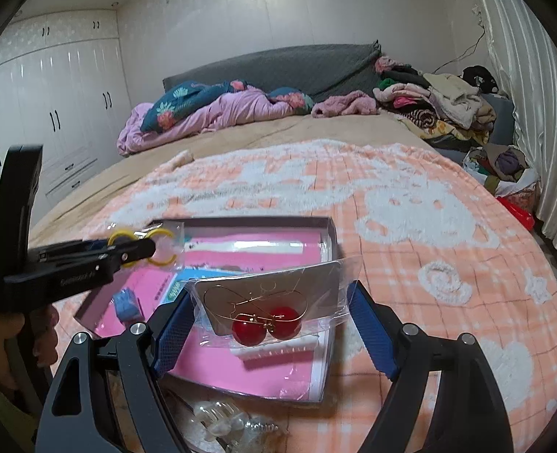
Pixel (98, 327) is how far from the carded red-ball earrings at (266, 314) (mm)?
276 mm

How far back from the carded red-ball earrings at (266, 314) is pixel (357, 72) along the optical axis (mm)?
1377 mm

Is the distance from the camera to pixel (155, 116) smaller than the distance from the camera to pixel (245, 337)?
no

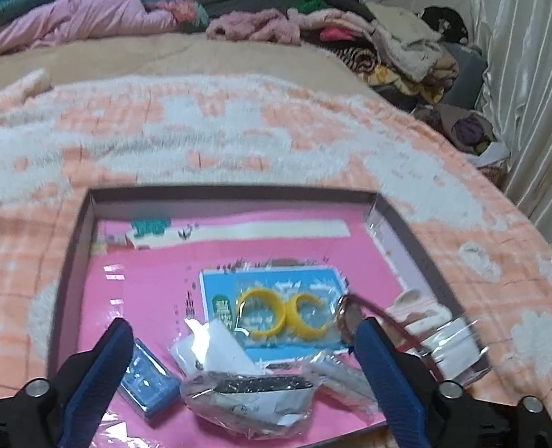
The small blue box at (148, 381) is how far from the pink floor at (148, 294) (mm)?
82 mm

Is the distance from the camera to the pink floor at (148, 294) smaller than the distance from the camera to pixel (507, 288)?
yes

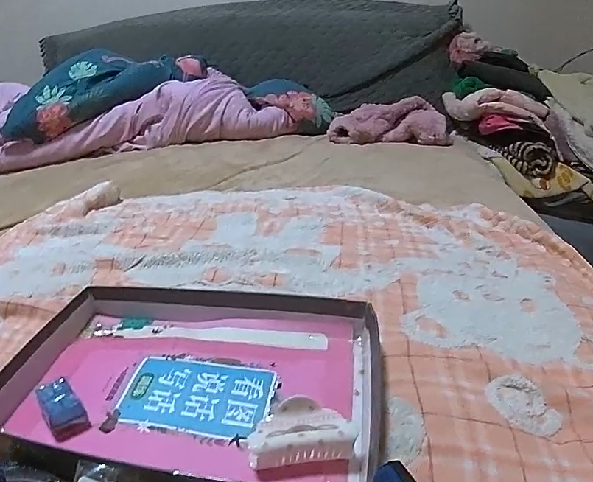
The blue title panel at (199, 391) is how far from the grey headboard at (250, 40) (mm)?
2022 mm

Is the distance from the camera to the grey headboard at (250, 40) smaller than the distance from the camera to the blue title panel at (199, 391)?
no

